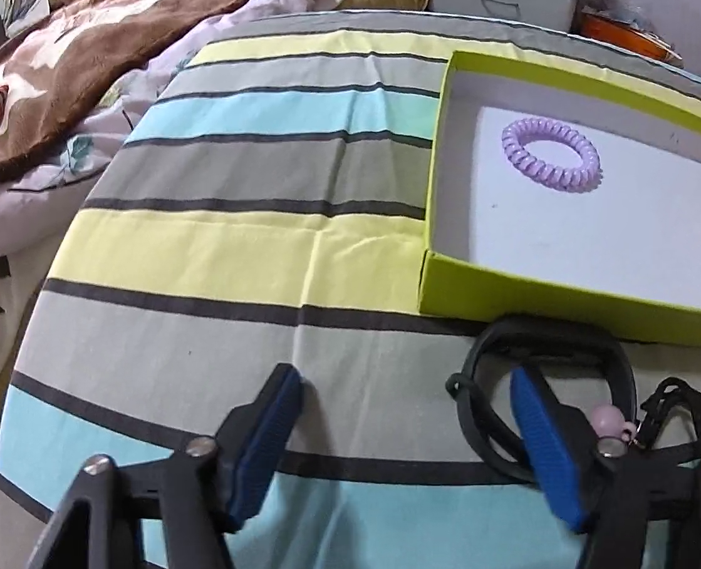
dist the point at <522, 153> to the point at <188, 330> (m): 0.17
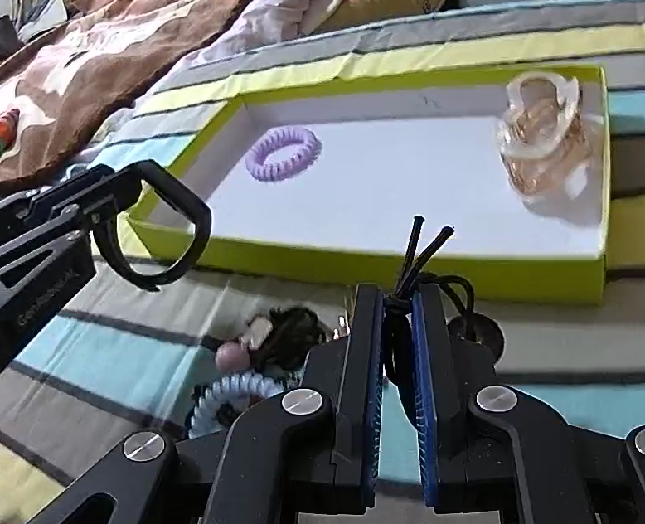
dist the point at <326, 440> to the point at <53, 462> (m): 0.24
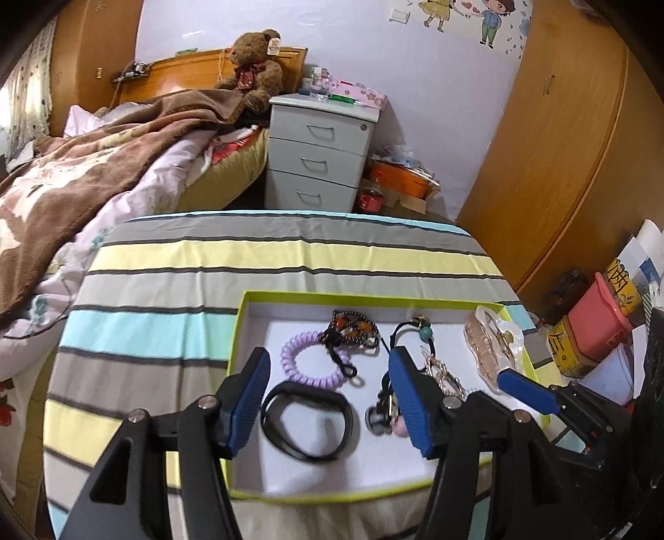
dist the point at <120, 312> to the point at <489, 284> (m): 0.46
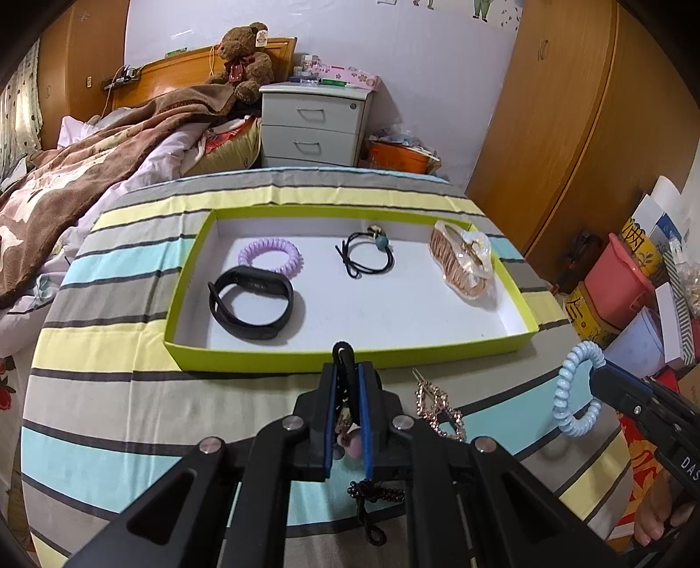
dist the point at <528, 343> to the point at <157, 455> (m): 0.31
